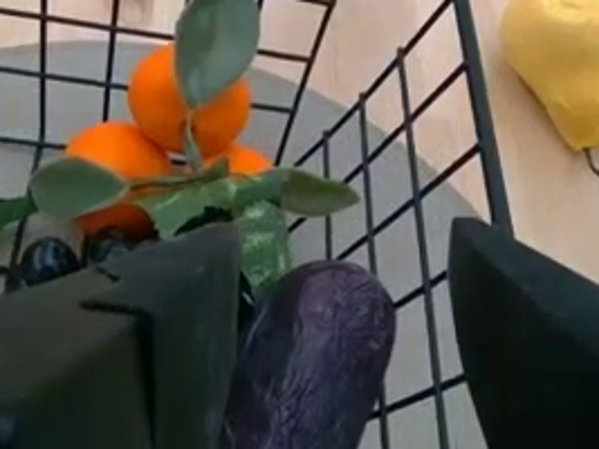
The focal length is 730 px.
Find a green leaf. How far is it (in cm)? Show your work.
Position in the image: (218, 25)
Endpoints: (176, 38), (259, 38)
Apparent size = 259 - 176 = 83 px
True size ~ 2.8 cm
Depth = focal length * true size / apparent size = 730 * 2.8 / 83 = 24.6 cm
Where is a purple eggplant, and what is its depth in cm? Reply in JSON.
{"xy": [312, 360], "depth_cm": 17.5}
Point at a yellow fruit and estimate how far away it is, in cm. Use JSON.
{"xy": [582, 16], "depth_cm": 34.6}
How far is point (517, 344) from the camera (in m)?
0.08
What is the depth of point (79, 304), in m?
0.07
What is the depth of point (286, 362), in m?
0.17
